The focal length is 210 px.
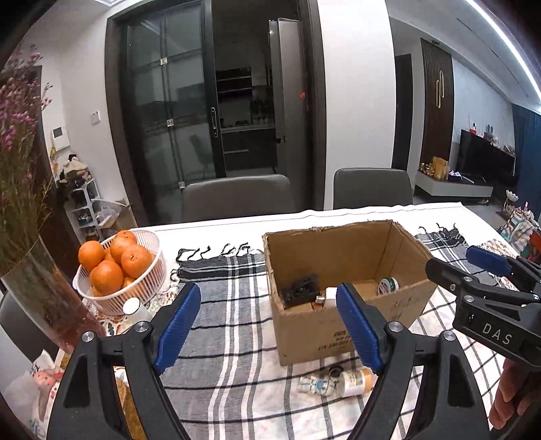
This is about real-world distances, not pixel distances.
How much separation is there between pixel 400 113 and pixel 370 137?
1859 mm

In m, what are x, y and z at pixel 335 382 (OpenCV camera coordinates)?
(0.097, 0.221, 0.230)

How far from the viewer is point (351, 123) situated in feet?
4.062

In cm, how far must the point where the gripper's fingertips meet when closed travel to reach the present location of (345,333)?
16.0

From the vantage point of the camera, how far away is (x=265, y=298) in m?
0.385

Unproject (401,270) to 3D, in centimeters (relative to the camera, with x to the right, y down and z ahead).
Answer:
(23.0, 7.1, 30.2)

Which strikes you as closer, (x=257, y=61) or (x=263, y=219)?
(x=263, y=219)

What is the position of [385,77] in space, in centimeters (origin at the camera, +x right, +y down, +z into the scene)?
(85.2, -110.8, 102.6)

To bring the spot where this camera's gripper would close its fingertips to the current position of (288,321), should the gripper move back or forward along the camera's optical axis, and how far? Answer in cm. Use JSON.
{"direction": "forward", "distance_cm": 5.9}

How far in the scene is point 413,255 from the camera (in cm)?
26.9

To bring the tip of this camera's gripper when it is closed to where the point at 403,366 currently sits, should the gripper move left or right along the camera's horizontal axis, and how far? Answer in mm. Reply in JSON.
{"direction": "right", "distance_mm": 47}

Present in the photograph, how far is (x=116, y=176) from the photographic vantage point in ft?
4.231

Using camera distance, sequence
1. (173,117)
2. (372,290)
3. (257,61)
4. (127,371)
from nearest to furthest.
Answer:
1. (127,371)
2. (372,290)
3. (173,117)
4. (257,61)

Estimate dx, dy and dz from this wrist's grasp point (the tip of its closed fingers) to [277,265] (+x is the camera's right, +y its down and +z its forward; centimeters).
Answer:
(1.6, 2.3, 20.4)

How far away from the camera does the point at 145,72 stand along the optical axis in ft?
3.213

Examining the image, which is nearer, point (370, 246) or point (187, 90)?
point (370, 246)

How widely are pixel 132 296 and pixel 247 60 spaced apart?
3407 mm

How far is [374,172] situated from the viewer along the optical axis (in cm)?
70.1

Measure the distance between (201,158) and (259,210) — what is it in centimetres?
99.9

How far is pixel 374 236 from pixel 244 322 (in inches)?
10.69

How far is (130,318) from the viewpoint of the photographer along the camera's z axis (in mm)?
277

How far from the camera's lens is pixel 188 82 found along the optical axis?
3.568 feet

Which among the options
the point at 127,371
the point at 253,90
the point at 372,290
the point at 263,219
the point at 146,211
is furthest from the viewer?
the point at 253,90

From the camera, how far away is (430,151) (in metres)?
2.025

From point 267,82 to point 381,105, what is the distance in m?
2.209

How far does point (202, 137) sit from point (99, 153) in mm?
877

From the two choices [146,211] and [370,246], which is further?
[146,211]
